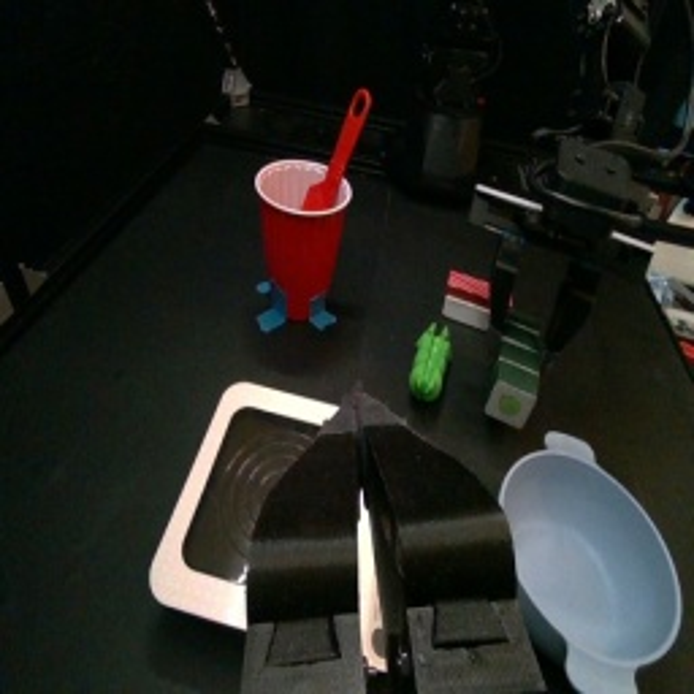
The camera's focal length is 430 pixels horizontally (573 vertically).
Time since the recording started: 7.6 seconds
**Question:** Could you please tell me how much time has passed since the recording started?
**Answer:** 7.6 seconds have passed since the recording started.

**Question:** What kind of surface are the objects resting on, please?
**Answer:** A black tabletop

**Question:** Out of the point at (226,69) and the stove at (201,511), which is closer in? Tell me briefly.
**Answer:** The stove at (201,511).

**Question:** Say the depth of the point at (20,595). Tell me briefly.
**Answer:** The camera is 12 in from the point at (20,595).

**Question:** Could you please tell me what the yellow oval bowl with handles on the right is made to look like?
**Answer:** The oval bowl with handles on the right is actually light blue, not yellow, and it looks like a small toy pot or dish.

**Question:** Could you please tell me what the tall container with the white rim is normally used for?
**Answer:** It is a cup, normally used for holding drinks.

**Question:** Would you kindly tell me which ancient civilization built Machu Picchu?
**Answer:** The Inca civilization

